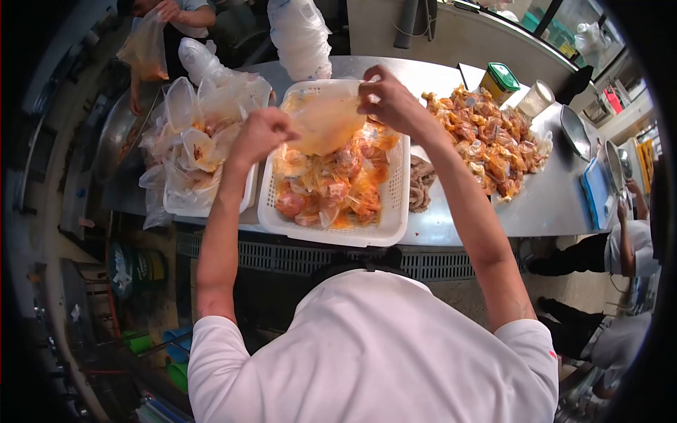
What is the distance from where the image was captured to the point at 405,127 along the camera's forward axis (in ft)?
0.89

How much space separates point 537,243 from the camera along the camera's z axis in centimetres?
123.1

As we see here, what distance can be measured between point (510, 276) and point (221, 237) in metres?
0.43

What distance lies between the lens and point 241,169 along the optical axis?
289 millimetres

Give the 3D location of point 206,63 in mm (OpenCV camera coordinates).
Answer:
(-482, -540, 540)

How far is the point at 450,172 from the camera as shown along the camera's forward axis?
26.8cm

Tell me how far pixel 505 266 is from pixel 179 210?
77.2 cm

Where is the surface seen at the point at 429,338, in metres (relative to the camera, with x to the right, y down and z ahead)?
(0.111, 0.155, 0.212)

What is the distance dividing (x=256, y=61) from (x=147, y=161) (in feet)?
4.99

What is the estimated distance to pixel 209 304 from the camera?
0.26m

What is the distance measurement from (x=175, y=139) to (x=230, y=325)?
596mm

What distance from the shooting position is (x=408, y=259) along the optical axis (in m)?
1.43

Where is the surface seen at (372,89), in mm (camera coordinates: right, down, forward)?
(51, -179, 281)

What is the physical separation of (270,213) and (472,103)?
2.345ft

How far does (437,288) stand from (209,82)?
68.79 inches

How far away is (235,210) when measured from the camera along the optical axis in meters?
0.32

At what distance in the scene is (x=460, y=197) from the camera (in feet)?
0.90

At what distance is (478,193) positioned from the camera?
26.2 cm
